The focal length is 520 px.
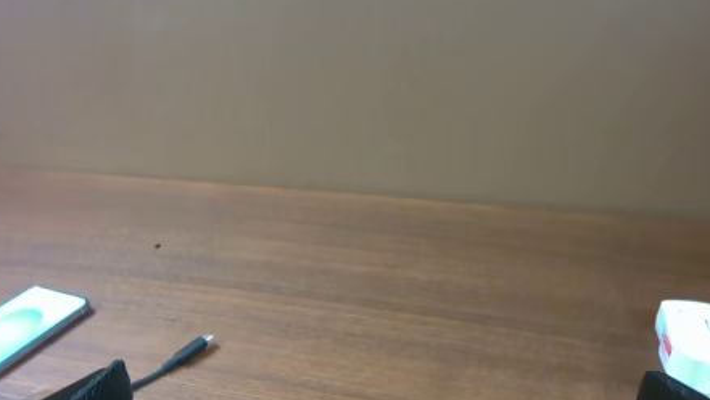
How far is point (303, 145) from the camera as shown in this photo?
25.86 inches

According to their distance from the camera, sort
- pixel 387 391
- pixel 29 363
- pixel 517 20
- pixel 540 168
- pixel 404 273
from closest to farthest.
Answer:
1. pixel 387 391
2. pixel 29 363
3. pixel 404 273
4. pixel 517 20
5. pixel 540 168

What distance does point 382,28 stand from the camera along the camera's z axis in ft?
1.880

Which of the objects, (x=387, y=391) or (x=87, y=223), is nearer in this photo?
(x=387, y=391)

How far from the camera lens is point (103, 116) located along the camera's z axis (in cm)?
72.2

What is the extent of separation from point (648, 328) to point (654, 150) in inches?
9.19

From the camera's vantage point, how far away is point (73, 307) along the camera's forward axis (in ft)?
1.458

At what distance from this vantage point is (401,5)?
1.830 feet

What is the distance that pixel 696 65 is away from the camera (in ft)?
1.643

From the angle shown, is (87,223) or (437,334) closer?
(437,334)

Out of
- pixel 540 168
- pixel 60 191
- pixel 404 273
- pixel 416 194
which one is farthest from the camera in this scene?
pixel 60 191

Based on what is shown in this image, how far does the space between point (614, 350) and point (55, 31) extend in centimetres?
73.3

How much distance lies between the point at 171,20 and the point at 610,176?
544 mm

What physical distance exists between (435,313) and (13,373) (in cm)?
31.6

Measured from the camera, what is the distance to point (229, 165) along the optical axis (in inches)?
27.48

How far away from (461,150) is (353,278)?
0.715ft

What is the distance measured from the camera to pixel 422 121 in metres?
0.602

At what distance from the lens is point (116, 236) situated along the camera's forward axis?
1.907 ft

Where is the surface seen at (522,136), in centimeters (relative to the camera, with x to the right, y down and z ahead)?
(18.9, -7.1, 57.7)

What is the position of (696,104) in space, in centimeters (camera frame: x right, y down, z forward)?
(35.1, -9.9, 51.5)

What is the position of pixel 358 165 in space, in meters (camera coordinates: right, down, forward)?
(0.005, -0.043, 0.647)

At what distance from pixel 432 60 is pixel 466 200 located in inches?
6.73
